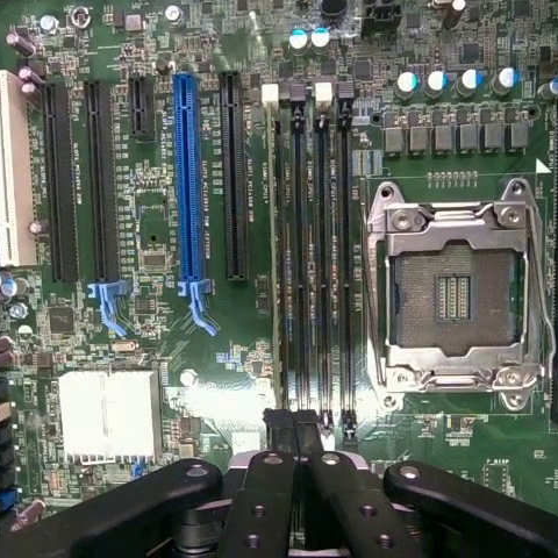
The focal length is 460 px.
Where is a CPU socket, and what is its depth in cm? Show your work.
Location: (456, 291)
Edge pixels: (457, 204), (462, 391)
Size in the image = sqrt((462 - 457)^2 + (391 - 204)^2) = 187 px
True size ≈ 8.3 cm
Depth = focal length * true size / size in the image = 460 * 8.3 / 187 = 20.4 cm
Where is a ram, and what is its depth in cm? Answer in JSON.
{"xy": [277, 257], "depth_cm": 20.8}
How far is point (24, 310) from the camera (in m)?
0.22
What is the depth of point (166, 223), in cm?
21.3
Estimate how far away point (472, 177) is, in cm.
20.0
